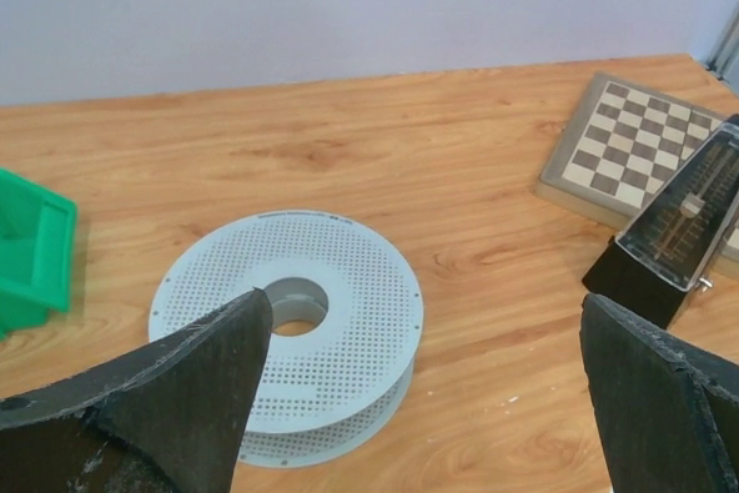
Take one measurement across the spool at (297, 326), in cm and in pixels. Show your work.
Actual span ≈ 20.7 cm
Opposite edges: (222, 225), (376, 431)
Apparent span = √((376 − 222)² + (431 − 225)²) = 257 px
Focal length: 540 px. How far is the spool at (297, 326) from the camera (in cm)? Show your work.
Depth = focal length × actual span / apparent span = 540 × 20.7 / 257 = 43.5 cm
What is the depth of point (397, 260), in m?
0.445
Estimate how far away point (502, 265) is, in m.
0.546
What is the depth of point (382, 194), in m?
0.592
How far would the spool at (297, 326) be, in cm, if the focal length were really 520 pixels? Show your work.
Depth = focal length × actual span / apparent span = 520 × 20.7 / 257 = 41.9 cm
